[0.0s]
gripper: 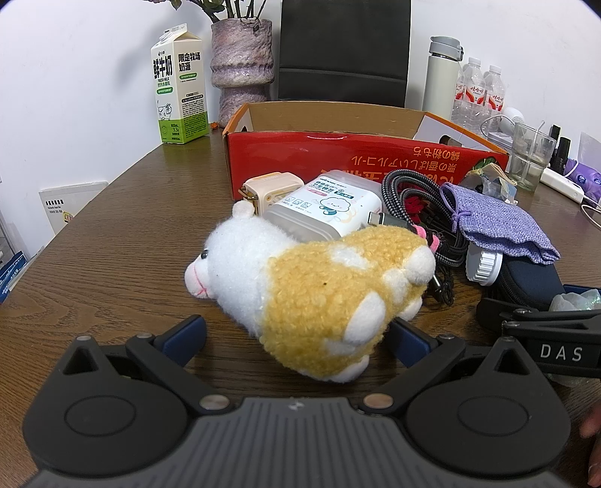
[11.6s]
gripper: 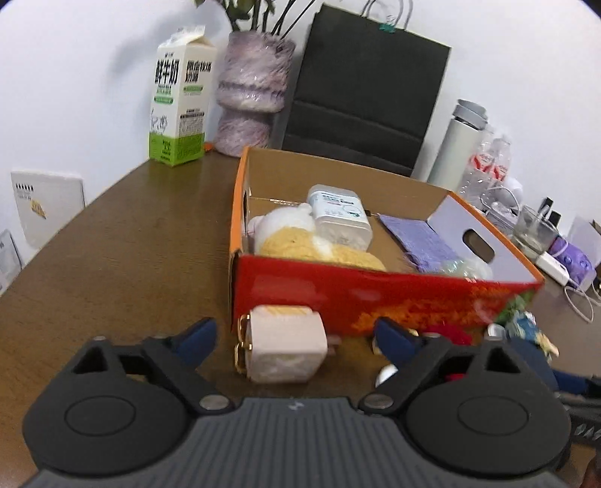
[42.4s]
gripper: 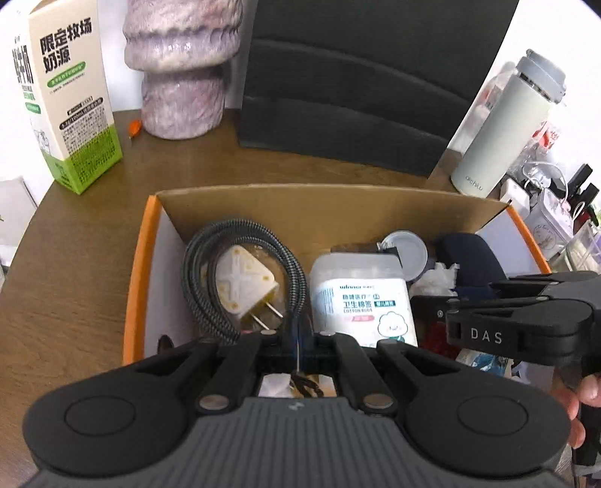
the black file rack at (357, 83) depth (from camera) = 9.7 inches
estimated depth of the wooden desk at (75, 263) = 7.3 inches
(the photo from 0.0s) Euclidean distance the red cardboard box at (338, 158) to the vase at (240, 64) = 14.0 inches
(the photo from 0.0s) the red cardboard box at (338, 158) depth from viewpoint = 9.8 inches
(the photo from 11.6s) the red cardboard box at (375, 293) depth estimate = 7.0 inches
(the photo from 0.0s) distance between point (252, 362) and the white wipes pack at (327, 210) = 4.0 inches
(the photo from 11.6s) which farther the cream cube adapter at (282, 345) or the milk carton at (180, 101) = the milk carton
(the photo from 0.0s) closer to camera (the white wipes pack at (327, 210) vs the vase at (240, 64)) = the white wipes pack
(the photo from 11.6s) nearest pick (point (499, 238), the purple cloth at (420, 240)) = point (499, 238)
